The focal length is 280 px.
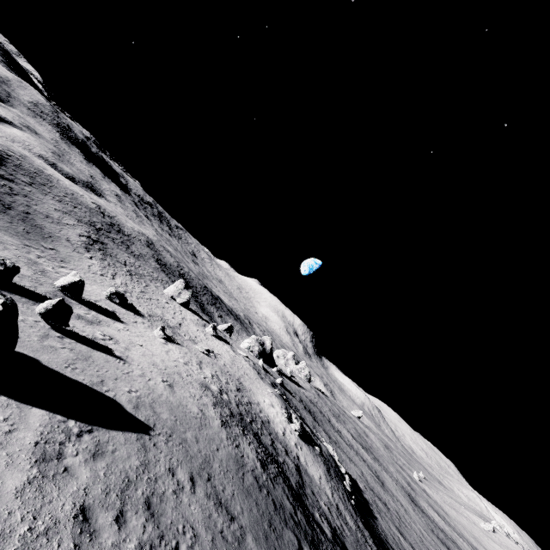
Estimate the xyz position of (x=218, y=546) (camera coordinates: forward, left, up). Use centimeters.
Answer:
(917, 188, -907)

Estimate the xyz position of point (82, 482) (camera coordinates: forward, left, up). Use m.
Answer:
(7.72, 5.39, -5.83)

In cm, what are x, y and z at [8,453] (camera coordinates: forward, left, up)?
(708, 687, -459)

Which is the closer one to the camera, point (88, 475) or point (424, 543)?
point (88, 475)

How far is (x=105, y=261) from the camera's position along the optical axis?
4956cm

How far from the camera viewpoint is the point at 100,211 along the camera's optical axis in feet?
246

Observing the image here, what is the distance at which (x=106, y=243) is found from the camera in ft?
193

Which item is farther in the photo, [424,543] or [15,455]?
[424,543]

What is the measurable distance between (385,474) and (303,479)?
2656 inches

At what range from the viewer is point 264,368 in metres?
60.3

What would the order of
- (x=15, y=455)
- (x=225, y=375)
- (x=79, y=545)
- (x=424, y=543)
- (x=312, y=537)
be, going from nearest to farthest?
1. (x=79, y=545)
2. (x=15, y=455)
3. (x=312, y=537)
4. (x=225, y=375)
5. (x=424, y=543)

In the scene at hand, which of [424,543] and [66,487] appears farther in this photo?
[424,543]

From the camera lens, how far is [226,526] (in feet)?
33.8

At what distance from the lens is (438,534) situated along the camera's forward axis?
62.2 meters

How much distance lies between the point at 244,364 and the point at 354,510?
2418 centimetres

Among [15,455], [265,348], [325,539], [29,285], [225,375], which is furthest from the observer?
[265,348]

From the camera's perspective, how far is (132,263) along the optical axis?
205 feet

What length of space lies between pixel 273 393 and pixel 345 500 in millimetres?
14352

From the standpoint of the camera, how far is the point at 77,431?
9.25 m

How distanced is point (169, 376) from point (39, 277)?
53.9ft

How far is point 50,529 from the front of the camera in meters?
6.17

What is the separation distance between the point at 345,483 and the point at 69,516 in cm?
3378

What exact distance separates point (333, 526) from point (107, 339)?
2087 cm
